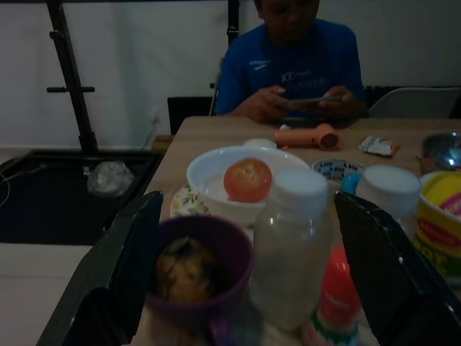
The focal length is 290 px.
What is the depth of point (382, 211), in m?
0.084
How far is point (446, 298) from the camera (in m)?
0.063
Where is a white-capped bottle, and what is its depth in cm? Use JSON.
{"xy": [293, 223], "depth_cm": 19.8}
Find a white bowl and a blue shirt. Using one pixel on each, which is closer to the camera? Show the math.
White bowl: pixel (207, 169), depth ≈ 40.2 cm
Blue shirt: pixel (324, 63), depth ≈ 86.1 cm
Compare the depths: 40.2 < 86.1
Answer: white bowl
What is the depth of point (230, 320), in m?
0.211
